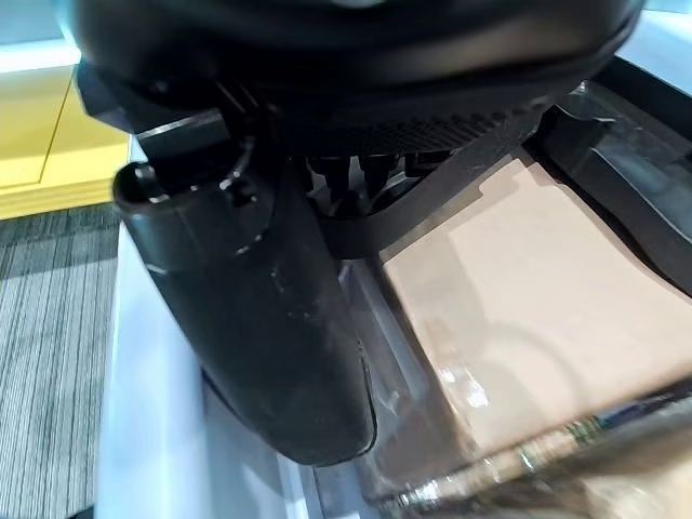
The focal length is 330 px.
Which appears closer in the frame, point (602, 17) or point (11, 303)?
point (602, 17)

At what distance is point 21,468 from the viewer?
0.515 metres

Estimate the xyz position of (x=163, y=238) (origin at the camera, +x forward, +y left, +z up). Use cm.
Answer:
(4.5, 2.5, 0.4)

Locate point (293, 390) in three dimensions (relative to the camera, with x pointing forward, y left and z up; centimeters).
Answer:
(6.8, 1.1, -2.6)

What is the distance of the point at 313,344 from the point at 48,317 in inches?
35.94

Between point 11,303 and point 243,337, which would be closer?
point 243,337

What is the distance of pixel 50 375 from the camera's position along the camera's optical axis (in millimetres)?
626

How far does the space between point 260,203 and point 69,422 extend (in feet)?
2.491

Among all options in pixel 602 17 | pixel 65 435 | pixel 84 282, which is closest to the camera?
pixel 602 17

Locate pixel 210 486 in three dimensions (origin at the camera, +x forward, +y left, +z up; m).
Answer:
(0.077, 0.032, -0.052)

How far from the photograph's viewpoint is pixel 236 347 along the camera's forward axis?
0.192ft

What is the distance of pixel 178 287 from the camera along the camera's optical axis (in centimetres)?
5.0

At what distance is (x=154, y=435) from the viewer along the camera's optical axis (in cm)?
7.5

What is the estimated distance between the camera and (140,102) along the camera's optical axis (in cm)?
4.6

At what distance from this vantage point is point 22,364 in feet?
2.100

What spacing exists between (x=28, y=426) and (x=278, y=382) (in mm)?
780

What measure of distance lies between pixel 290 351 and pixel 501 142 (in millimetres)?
79

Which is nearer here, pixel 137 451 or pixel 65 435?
pixel 137 451

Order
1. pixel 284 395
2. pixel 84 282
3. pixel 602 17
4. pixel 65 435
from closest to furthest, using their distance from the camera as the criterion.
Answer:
pixel 602 17, pixel 284 395, pixel 65 435, pixel 84 282

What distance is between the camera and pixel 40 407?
0.585 m

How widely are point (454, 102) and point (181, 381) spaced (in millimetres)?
87

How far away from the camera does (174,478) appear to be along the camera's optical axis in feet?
0.232
